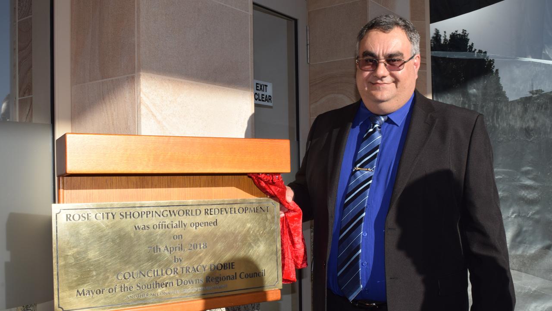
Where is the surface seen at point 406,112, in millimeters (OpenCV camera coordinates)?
(597, -199, 2312)

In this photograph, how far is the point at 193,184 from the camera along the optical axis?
1.84 meters

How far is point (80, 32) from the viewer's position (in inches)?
97.3

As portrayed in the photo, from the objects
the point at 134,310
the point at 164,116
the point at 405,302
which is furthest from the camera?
the point at 164,116

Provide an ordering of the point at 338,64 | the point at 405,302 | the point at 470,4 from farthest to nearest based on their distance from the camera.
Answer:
the point at 470,4 → the point at 338,64 → the point at 405,302

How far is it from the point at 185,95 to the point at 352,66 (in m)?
1.97

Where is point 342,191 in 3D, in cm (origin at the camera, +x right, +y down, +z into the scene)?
(30, 16, 226)

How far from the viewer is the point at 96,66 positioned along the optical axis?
2.42 m

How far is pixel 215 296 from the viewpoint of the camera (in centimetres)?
172

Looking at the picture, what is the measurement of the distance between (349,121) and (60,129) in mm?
1390

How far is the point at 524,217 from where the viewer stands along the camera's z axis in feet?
15.9

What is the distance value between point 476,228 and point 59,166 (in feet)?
5.25

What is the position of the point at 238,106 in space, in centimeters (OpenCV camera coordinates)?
(-21, -27, 278)

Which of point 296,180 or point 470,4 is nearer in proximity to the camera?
point 296,180

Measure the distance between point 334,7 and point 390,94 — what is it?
2.16 m

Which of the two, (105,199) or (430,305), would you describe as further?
(430,305)

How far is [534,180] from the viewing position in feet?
15.8

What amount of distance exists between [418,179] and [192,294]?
3.40 ft

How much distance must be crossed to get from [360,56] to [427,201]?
713mm

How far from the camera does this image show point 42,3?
7.95ft

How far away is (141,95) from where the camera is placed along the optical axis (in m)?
2.29

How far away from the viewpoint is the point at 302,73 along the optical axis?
13.8 ft

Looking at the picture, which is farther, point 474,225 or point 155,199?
point 474,225
